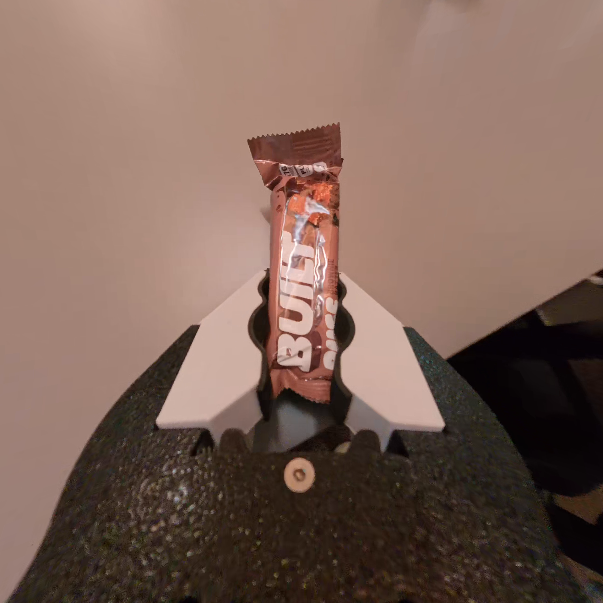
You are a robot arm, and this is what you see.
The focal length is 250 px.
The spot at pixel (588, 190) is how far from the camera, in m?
Around 0.205 metres
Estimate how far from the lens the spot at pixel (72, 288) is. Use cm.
Around 13.6 centimetres
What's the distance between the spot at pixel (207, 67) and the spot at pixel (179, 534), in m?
Around 0.256 metres
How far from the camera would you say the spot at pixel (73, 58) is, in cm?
Around 16.9 centimetres
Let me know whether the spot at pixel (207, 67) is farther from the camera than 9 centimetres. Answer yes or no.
Yes
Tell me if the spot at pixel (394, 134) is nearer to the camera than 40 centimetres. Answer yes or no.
Yes
